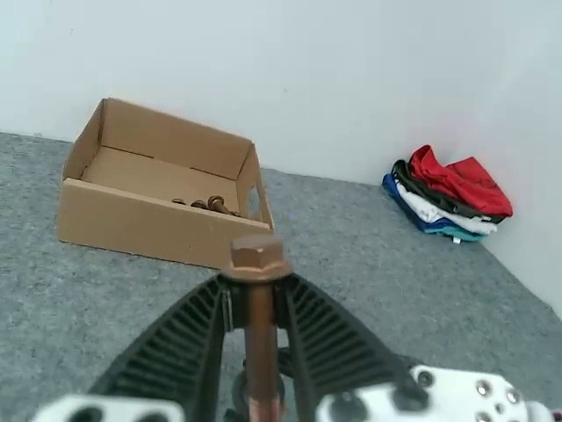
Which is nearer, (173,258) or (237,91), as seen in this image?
(173,258)

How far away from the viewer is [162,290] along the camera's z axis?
36.0cm

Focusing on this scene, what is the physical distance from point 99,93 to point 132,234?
0.664 feet

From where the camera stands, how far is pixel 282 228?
1.695 ft

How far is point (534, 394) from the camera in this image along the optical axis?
45.3cm

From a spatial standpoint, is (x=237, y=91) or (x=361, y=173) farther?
(x=361, y=173)

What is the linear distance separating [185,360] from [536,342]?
1.990 ft

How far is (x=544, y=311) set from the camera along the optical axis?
0.620 meters

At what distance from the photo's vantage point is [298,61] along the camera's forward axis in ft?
1.755

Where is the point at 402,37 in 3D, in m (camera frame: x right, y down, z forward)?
(0.177, -0.250, 0.573)

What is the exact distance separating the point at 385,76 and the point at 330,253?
292mm

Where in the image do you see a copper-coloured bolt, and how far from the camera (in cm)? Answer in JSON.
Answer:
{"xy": [259, 334], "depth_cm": 11.4}

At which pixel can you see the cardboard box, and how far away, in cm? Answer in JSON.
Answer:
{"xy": [141, 224], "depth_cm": 35.8}

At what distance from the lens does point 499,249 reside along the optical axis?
708mm

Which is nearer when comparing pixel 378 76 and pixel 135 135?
pixel 135 135

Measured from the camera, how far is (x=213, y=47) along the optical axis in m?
0.481

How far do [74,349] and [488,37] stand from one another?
70.1 cm

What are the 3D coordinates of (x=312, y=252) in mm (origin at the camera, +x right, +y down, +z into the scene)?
(41, 52, 500)

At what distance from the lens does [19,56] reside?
40.9 centimetres
